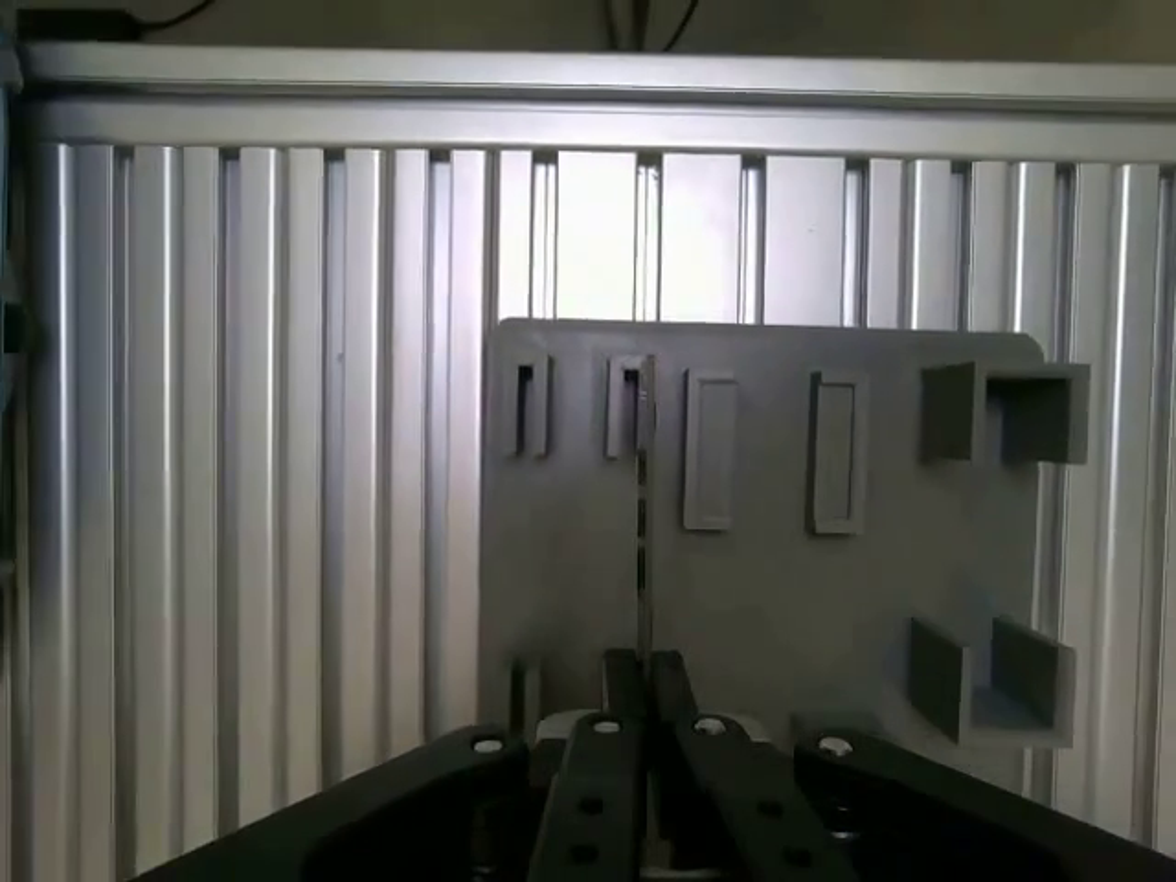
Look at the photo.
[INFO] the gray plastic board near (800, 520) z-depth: 0.27 m
